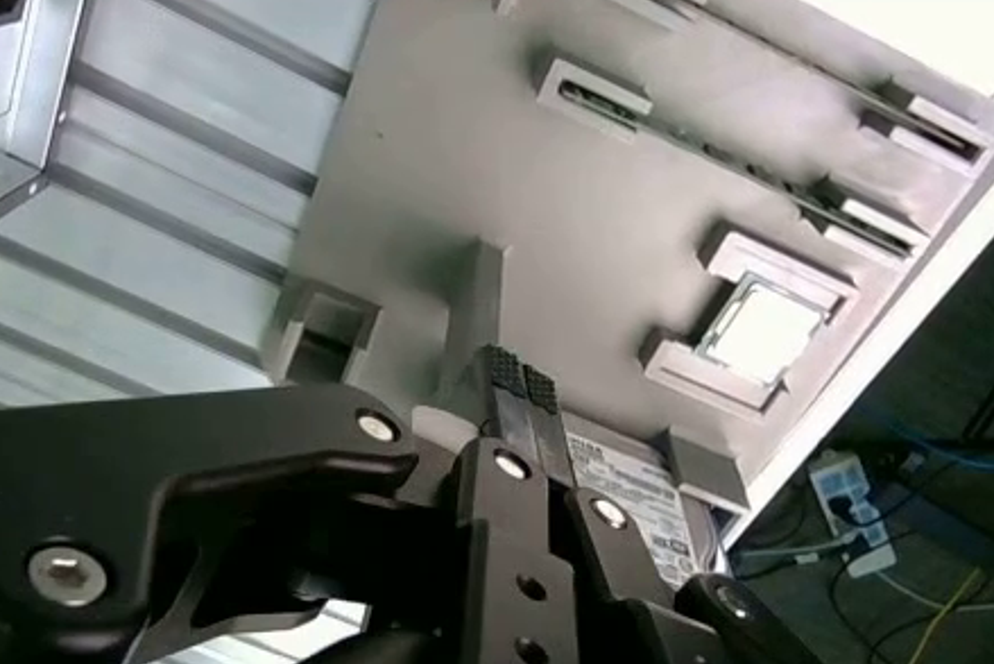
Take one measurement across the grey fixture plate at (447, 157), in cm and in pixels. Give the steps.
Real size ≈ 21.7 cm
Edges: (355, 81), (826, 378)
Size in the image = √((826 − 355)² + (378 − 81)²) = 557 px
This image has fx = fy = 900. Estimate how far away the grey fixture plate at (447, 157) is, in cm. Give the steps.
Distance = focal length × real size ÷ size in the image = 900 × 21.7 ÷ 557 = 35.1 cm
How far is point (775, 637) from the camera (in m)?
0.114
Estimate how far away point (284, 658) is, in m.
0.478
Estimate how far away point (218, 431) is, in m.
0.098
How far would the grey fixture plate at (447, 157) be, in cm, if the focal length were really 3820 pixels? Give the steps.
Distance = focal length × real size ÷ size in the image = 3820 × 21.7 ÷ 557 = 148.8 cm
